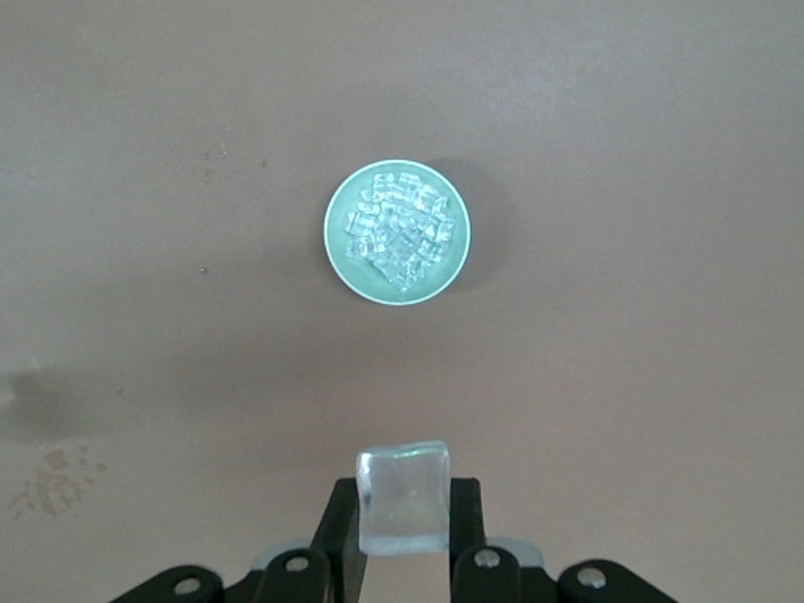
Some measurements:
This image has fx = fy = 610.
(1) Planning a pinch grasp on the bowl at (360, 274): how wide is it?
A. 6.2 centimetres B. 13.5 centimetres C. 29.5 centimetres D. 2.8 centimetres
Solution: B
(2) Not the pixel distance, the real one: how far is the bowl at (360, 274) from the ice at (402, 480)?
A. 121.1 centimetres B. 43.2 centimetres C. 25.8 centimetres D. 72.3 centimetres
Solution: B
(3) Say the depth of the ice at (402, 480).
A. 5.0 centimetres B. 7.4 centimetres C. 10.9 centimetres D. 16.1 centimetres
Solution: D
